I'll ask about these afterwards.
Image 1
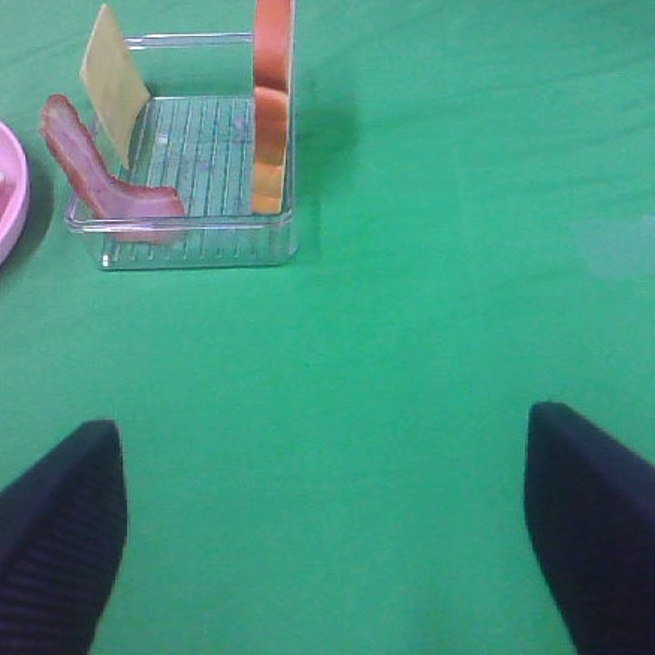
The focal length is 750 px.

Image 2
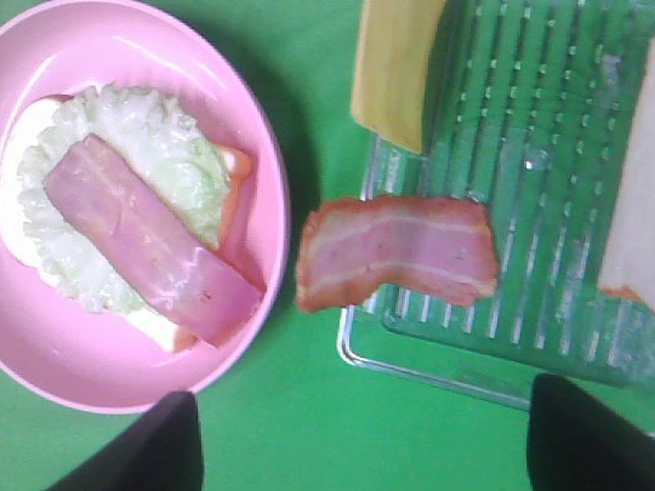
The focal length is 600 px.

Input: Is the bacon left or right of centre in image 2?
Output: Right.
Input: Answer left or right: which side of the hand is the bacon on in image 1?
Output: Left.
